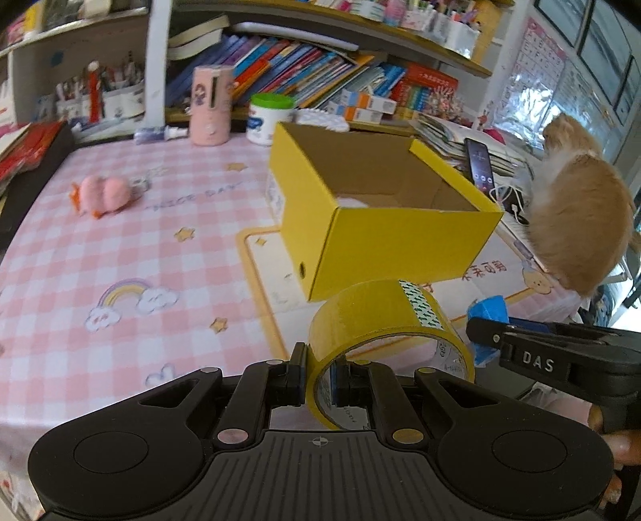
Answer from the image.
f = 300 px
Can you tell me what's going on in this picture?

A black gripper holds a roll of yellow tape over a desk with a pink checked cover, where an open yellow box sits in front of shelves of books and an orange and white cat sits at the right.

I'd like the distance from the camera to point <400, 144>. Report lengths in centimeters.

45.1 centimeters.

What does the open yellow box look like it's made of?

It looks like it's made of cardboard.

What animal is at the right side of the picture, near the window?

Cat

